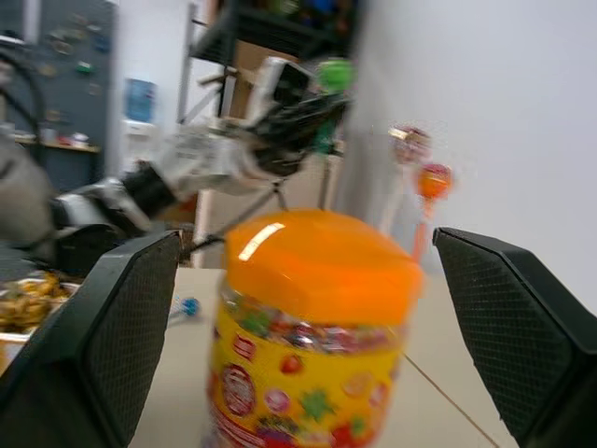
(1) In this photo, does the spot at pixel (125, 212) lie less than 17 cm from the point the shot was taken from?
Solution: Nope.
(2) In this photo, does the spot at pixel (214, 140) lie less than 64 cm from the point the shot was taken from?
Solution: Yep.
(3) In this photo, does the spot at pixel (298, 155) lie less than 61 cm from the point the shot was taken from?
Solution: Yep.
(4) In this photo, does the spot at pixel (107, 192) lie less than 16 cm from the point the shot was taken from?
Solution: Nope.
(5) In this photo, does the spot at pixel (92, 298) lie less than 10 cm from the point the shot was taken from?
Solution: Yep.
